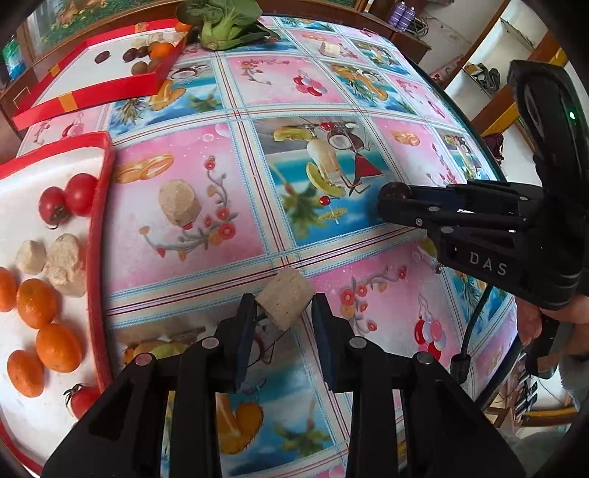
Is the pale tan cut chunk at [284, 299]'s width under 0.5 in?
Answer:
no
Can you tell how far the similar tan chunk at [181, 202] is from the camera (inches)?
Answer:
About 5.1 in.
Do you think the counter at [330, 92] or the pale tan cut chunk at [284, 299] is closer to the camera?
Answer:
The pale tan cut chunk, by the look of it.
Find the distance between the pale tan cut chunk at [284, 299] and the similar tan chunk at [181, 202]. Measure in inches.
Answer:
Best guess: 3.4 in.
